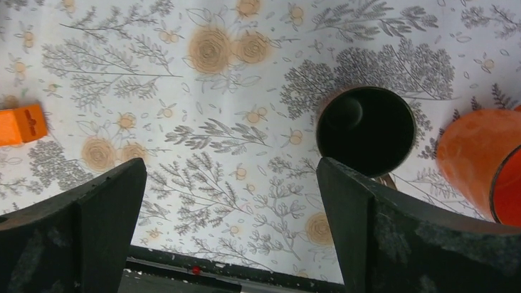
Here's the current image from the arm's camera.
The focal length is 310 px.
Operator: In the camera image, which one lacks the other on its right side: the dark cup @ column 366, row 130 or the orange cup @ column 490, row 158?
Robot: the orange cup
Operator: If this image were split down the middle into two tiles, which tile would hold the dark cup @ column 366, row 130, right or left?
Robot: right
